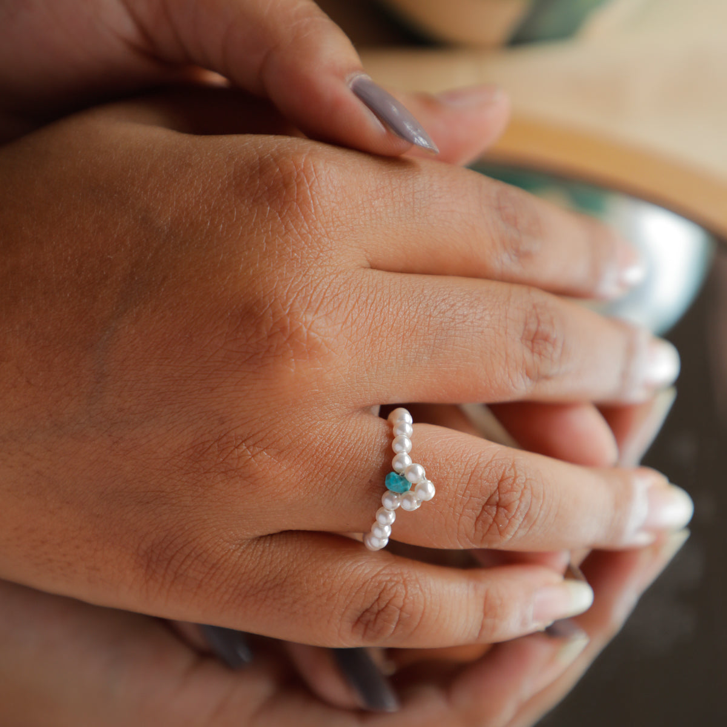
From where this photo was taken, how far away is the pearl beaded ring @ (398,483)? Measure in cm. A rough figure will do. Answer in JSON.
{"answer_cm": 17}

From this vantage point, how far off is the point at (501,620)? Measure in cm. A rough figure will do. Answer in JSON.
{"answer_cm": 18}

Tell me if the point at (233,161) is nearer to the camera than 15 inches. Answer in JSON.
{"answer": true}

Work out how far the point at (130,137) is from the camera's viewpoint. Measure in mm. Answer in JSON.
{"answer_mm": 175}

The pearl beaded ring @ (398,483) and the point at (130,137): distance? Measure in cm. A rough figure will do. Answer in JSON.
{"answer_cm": 7}

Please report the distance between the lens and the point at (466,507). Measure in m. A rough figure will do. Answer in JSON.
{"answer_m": 0.17}

